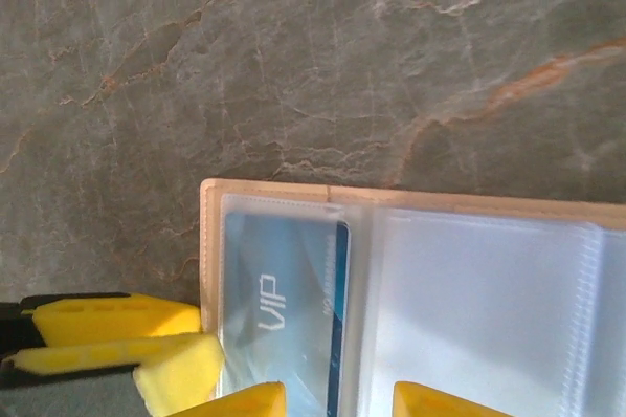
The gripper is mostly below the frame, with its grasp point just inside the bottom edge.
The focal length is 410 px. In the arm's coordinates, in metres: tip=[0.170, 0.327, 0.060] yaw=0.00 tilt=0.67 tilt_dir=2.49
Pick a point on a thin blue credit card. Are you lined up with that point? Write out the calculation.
Thin blue credit card: pixel (285, 264)
Going straight down, the gripper lands at: (406, 355)
Error right in the picture ≈ -0.045 m
Error up in the picture ≈ 0.026 m
Picture right, in the arm's axes = (cos(yaw), sin(yaw)) = (cos(0.00), sin(0.00)) = (1.000, 0.000)
Picture up, in the arm's axes = (-sin(yaw), cos(yaw)) = (0.000, 1.000)
Move = error right × picture right + error up × picture up = -0.045 × (1.000, 0.000) + 0.026 × (0.000, 1.000) = (-0.045, 0.026) m
Goal = tip + move = (0.170, 0.327) + (-0.045, 0.026) = (0.125, 0.353) m
Length of the move = √((-0.045)² + 0.026²) = 0.052 m
Lined up (within 0.02 m)? 0.052 ≥ 0.02, so no
